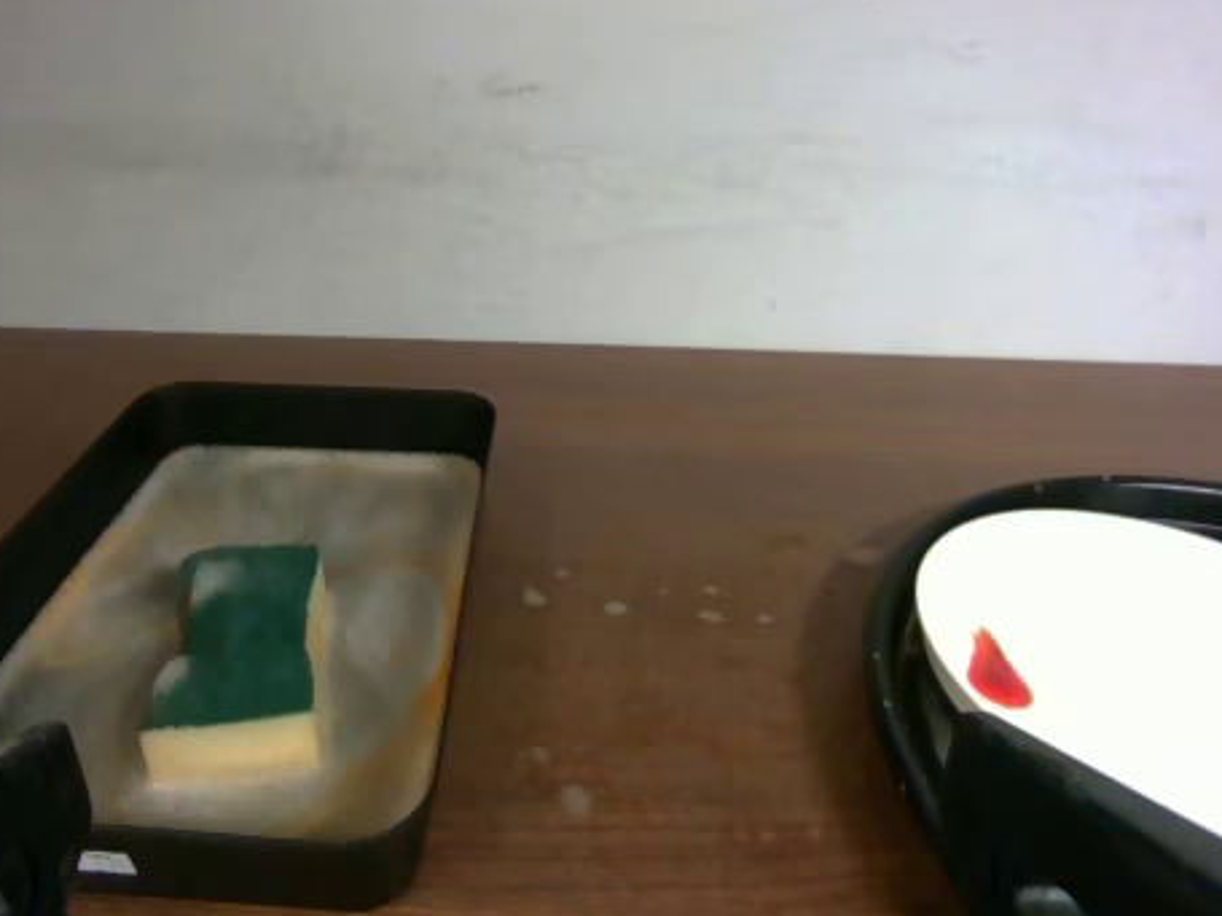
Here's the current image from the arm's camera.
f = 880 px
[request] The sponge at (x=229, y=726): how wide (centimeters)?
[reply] 5.1cm
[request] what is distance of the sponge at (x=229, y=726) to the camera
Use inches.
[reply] 11.1in
